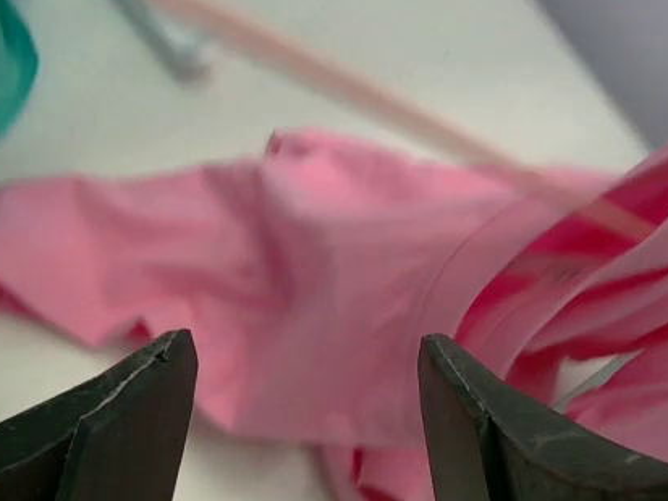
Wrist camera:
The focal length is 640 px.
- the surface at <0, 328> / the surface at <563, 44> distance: 592 millimetres.
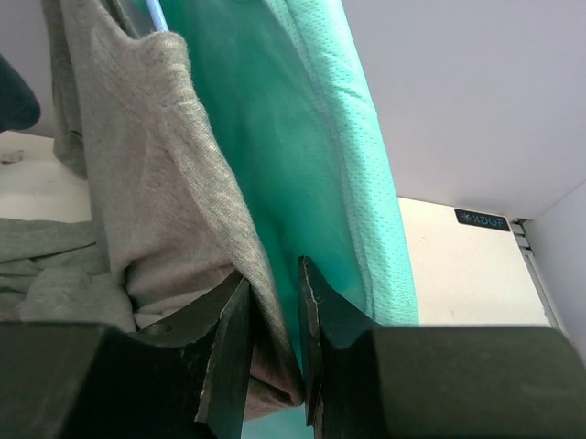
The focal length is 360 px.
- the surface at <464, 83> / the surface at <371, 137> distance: 423 millimetres.
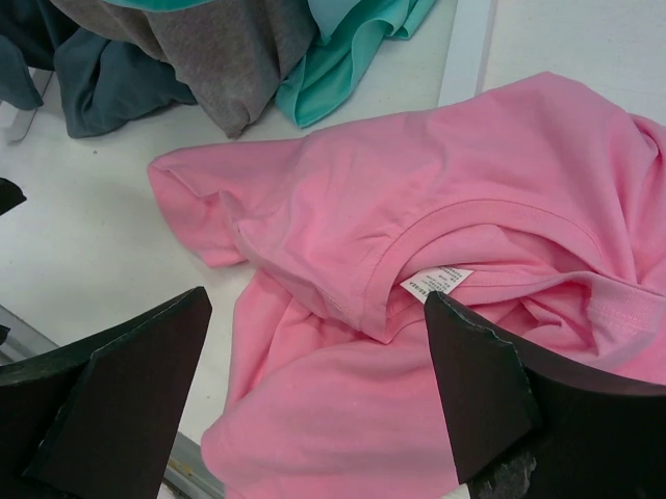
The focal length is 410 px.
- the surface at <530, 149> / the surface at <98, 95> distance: 445 millimetres.
